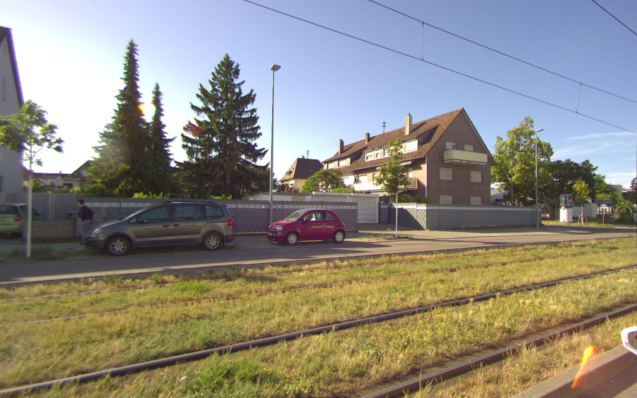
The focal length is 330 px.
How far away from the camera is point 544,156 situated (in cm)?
4884

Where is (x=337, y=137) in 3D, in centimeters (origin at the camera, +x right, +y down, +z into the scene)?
(279, -1007, 5343)

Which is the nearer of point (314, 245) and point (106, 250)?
point (106, 250)

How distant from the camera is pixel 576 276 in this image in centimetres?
696

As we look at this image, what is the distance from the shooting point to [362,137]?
50335mm

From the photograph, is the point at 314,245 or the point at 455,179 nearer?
the point at 314,245

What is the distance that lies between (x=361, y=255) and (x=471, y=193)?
101ft

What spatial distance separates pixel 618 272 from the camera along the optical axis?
751 cm

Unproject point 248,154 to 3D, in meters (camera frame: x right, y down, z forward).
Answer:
(-8.51, -5.38, 38.71)

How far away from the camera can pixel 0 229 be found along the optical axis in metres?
14.0

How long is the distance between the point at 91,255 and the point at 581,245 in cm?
1767

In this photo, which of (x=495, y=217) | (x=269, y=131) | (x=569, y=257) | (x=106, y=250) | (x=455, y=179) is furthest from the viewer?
(x=455, y=179)

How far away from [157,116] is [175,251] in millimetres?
19187

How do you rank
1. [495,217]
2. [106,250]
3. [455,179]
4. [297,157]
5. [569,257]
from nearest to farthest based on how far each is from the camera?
[569,257], [106,250], [495,217], [455,179], [297,157]

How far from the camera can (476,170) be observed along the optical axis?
120 feet

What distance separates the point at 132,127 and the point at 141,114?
4.45 feet

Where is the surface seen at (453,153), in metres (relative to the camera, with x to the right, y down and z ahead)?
(13.28, -4.61, 32.85)

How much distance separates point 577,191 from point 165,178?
156 ft

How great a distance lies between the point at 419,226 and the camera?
2395cm

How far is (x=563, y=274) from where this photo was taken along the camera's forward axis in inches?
298

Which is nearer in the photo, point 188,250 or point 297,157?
point 188,250

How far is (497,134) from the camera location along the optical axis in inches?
1921

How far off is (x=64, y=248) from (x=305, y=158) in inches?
2344
